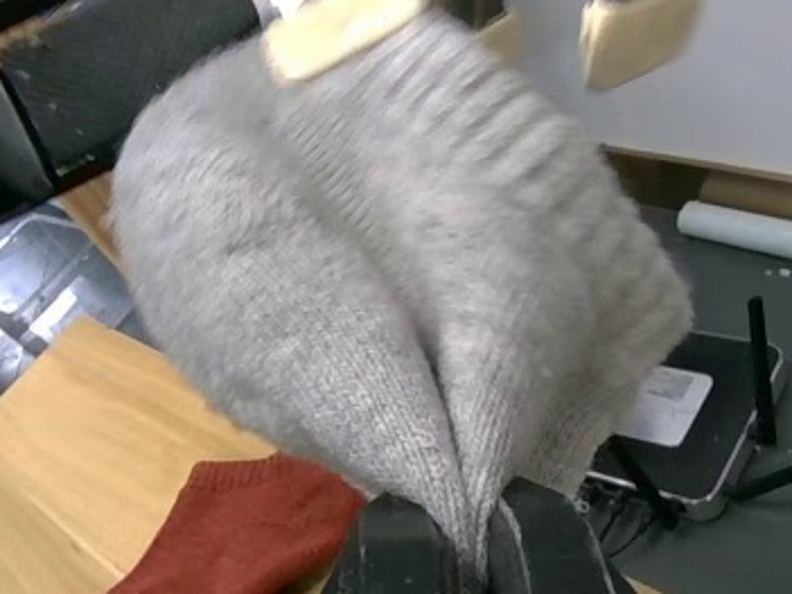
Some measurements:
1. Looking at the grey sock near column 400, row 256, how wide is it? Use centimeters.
7.2 cm
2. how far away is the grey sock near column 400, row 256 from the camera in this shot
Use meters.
0.104 m
